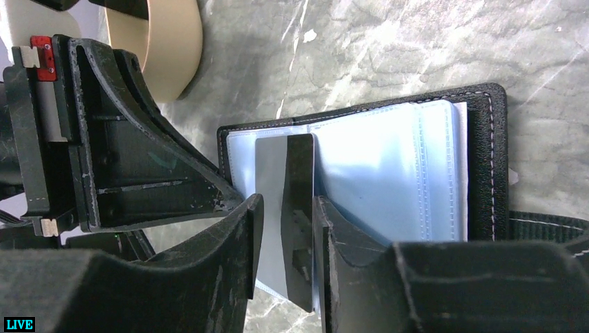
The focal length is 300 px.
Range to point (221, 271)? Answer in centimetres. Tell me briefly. 8.1 centimetres, roughly.
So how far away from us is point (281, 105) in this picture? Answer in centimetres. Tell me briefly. 17.7 centimetres or so.
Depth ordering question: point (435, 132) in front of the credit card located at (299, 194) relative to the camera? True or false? true
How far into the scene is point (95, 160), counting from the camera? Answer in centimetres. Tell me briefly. 15.5 centimetres, roughly.
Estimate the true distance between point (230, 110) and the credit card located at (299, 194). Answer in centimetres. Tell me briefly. approx 9.9 centimetres
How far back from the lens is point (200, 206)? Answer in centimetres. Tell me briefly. Close to 18.4 centimetres.
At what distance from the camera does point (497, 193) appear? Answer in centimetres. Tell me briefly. Roughly 9.5 centimetres.
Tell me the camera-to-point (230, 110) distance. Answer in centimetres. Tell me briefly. 21.6 centimetres or so.
